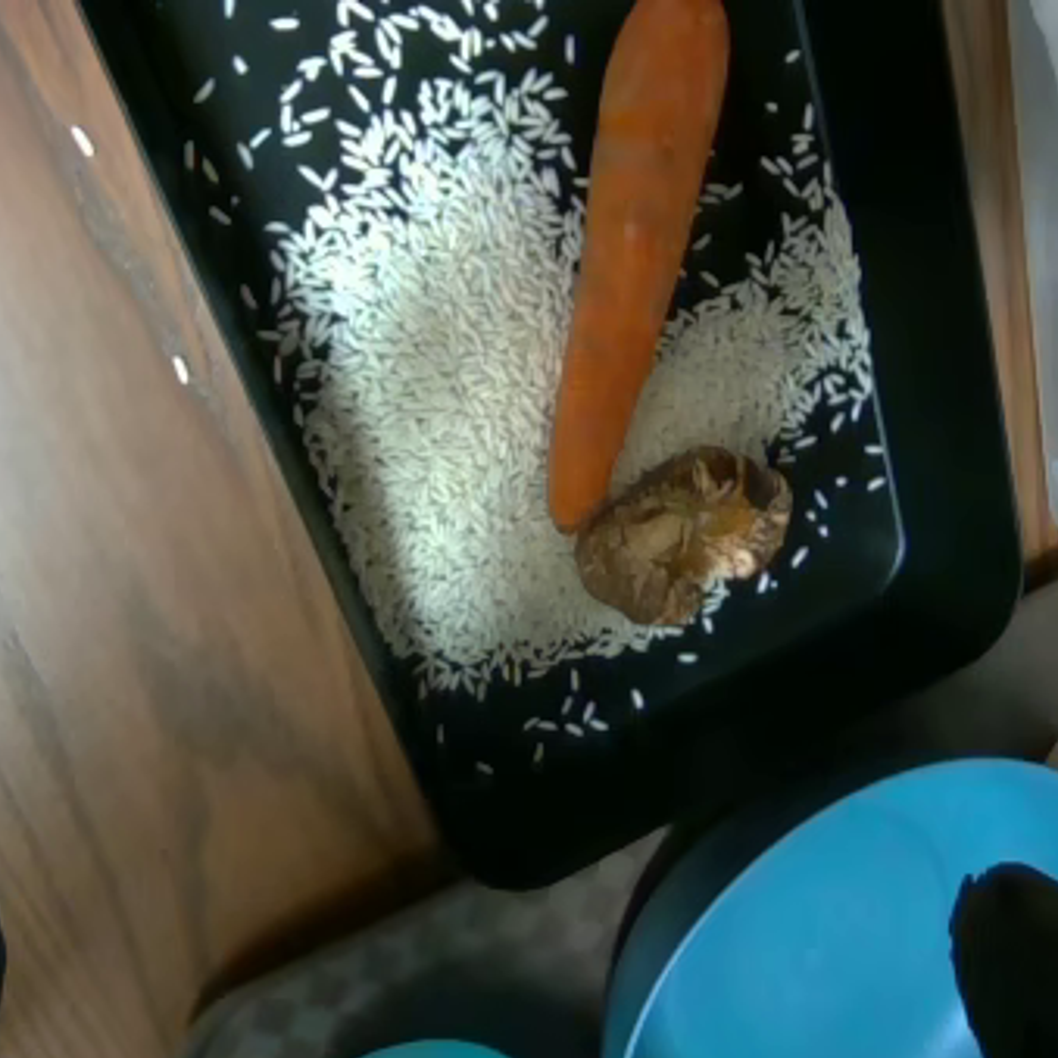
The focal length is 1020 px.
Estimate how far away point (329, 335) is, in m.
0.253
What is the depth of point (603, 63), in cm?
25.4
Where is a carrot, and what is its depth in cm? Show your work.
Position in the image: (672, 51)
Edge pixels: (586, 251), (677, 273)
Span in pixels = sqrt((677 - 586)**2 + (273 - 251)**2) = 94 px
Physical span ~ 2.3 cm
Distance = focal length * physical span / span in pixels = 1020 * 2.3 / 94 = 25.0 cm
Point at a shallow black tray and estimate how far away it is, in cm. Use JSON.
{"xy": [887, 613], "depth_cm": 32.9}
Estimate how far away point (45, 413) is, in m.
0.241
